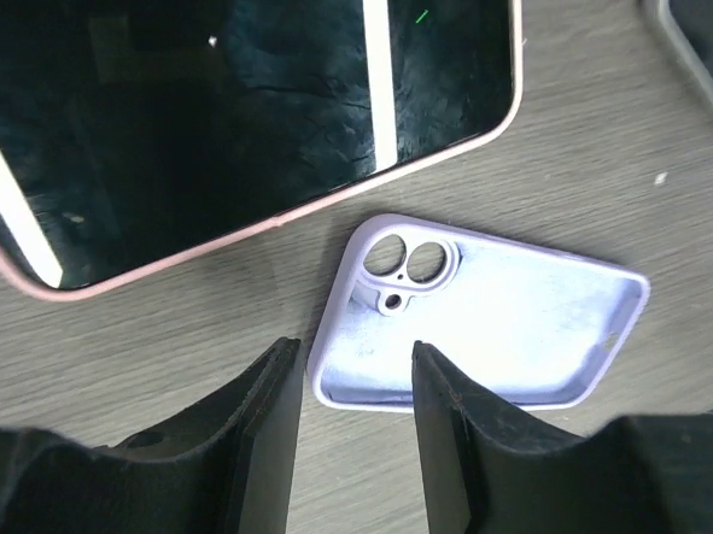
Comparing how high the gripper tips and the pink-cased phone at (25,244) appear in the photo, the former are lower.
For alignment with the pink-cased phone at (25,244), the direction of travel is left.
